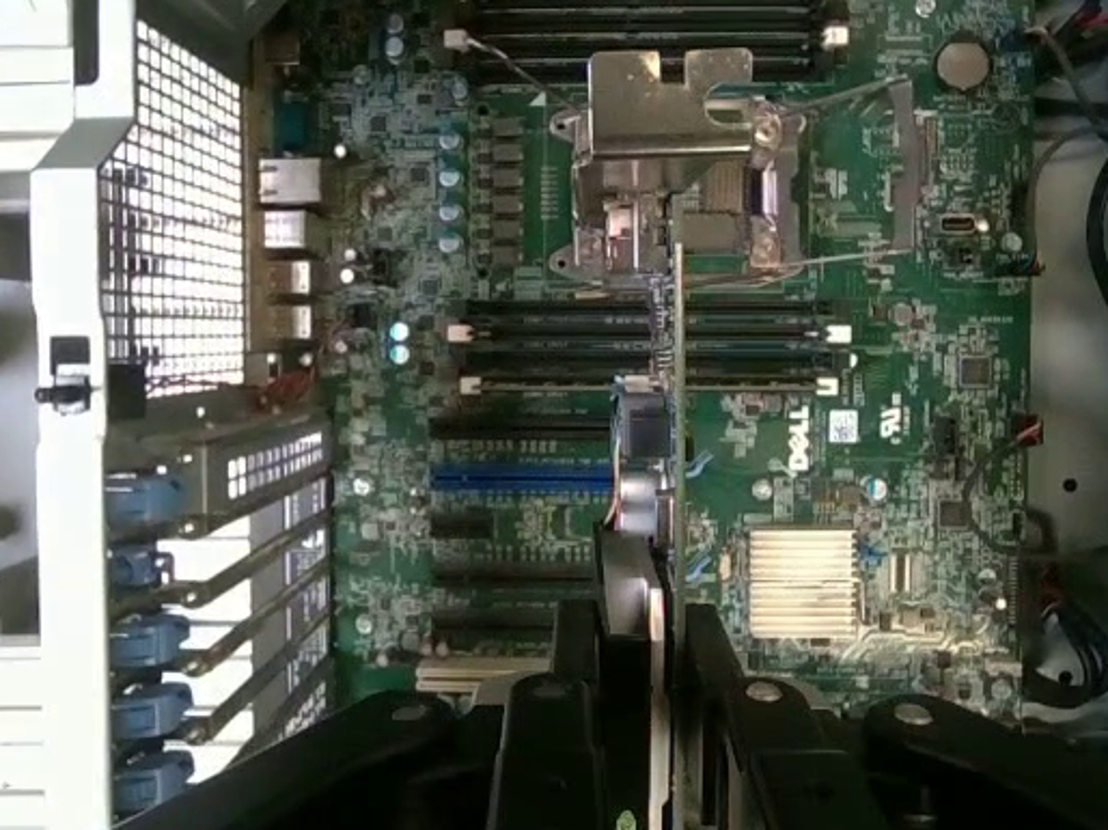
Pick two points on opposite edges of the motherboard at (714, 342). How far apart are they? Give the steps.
Real size ~ 28.3 cm
Endpoints: (320, 342), (1027, 342)
Apparent size = 1027 - 320 = 707 px
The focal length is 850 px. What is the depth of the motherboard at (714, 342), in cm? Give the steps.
Depth = focal length * real size / apparent size = 850 * 28.3 / 707 = 34.0 cm
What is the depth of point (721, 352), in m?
0.34
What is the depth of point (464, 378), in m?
0.33
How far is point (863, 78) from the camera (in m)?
0.34
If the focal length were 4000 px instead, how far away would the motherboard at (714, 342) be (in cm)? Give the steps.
Depth = focal length * real size / apparent size = 4000 * 28.3 / 707 = 160.1 cm
